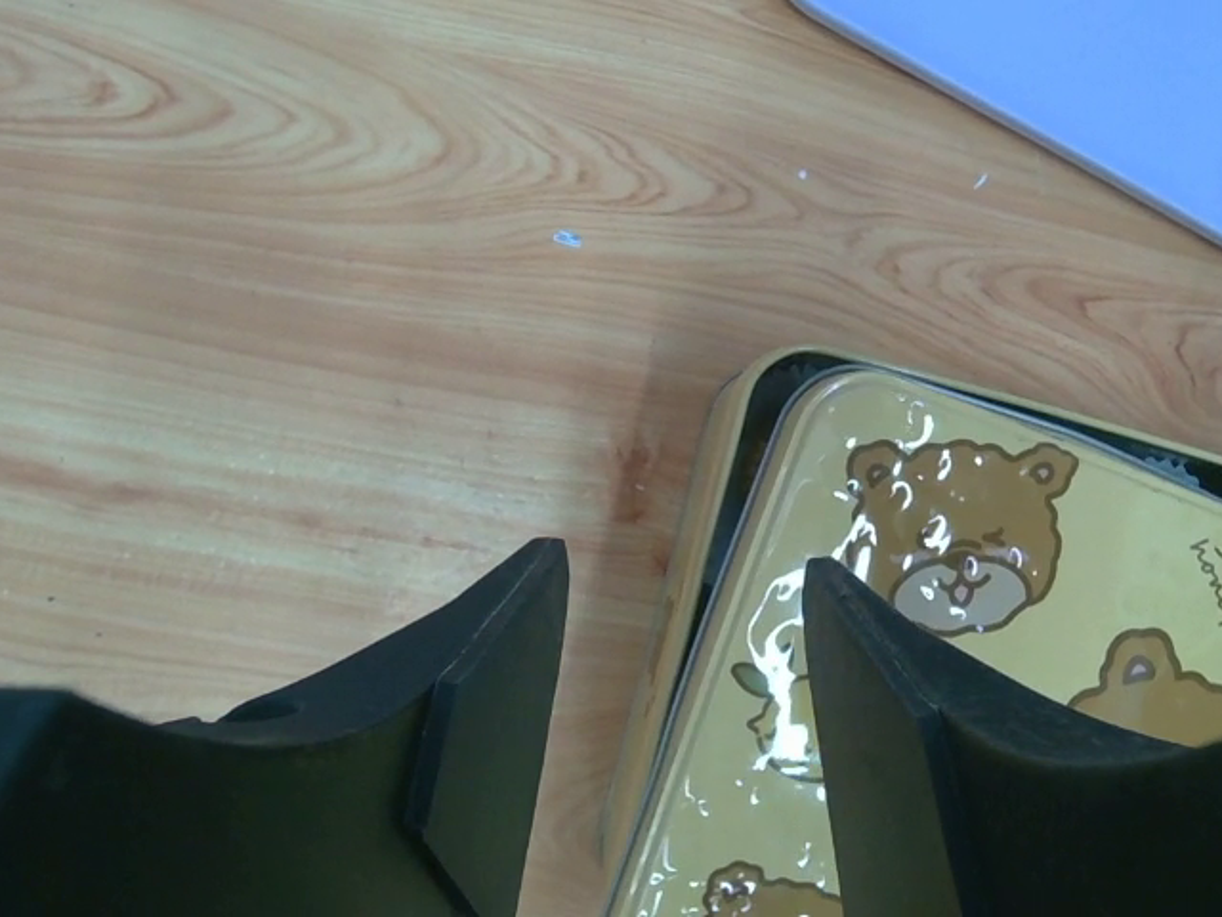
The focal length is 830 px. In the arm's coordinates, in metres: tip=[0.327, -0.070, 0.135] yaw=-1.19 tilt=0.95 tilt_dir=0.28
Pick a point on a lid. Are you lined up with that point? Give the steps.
Lid: pixel (1158, 610)
Spot straight below the gripper: (637, 547)
Gap right in the picture ≈ 0.134 m
Gap up in the picture ≈ -0.014 m
Picture right, in the arm's axes = (cos(yaw), sin(yaw)) = (cos(-1.19), sin(-1.19)) = (0.372, -0.928)
Picture up, in the arm's axes = (-sin(yaw), cos(yaw)) = (0.928, 0.372)
Move = gap right × picture right + gap up × picture up = 0.134 × (0.372, -0.928) + (-0.014) × (0.928, 0.372) = (0.037, -0.130) m
Target = tip + move = (0.327, -0.070) + (0.037, -0.130) = (0.364, -0.200) m
Length of the move = √(0.037² + (-0.130)²) = 0.135 m
Lined up (within 0.02 m)? 0.135 ≥ 0.02, so no
